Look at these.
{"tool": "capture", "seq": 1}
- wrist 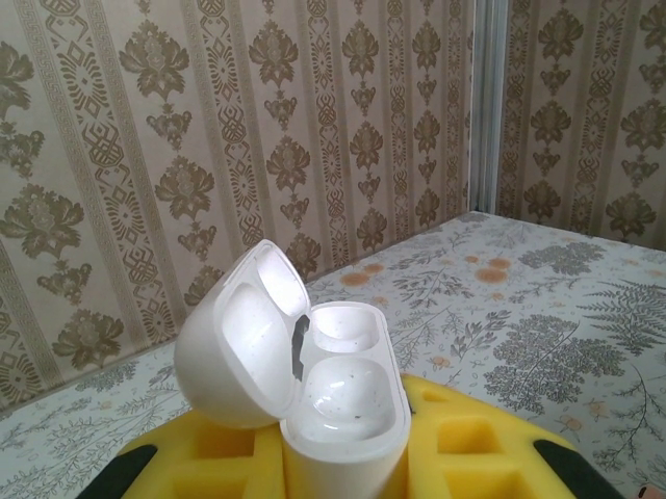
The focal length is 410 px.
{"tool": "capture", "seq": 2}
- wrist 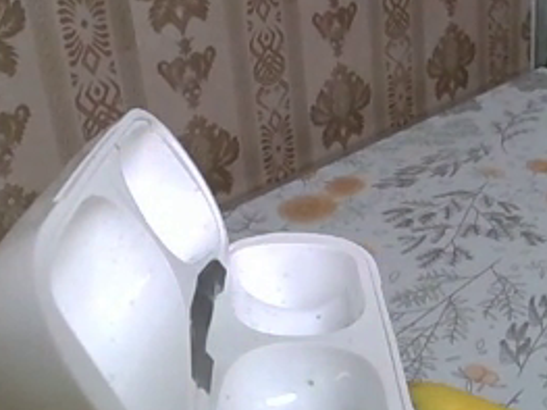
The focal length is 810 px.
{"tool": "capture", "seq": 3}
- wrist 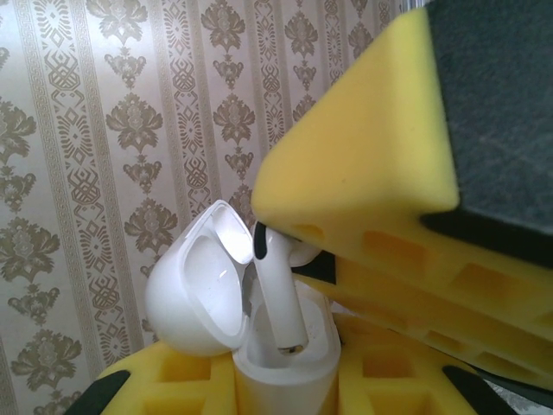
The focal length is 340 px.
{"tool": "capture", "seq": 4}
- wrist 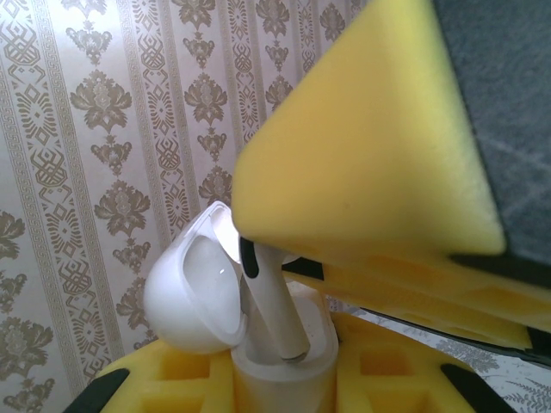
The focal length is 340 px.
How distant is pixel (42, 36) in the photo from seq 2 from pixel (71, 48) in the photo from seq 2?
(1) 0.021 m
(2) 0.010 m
(1)
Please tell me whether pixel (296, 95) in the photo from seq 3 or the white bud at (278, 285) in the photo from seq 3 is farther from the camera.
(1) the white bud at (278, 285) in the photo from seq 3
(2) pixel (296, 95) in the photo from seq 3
(2)
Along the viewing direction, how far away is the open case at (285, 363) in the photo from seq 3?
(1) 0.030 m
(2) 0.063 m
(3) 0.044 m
(2)
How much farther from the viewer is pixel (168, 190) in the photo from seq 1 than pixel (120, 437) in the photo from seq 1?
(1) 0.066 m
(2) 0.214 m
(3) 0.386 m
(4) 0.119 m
(4)
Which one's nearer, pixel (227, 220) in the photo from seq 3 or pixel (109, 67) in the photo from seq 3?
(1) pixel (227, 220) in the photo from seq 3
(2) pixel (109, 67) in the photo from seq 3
(1)
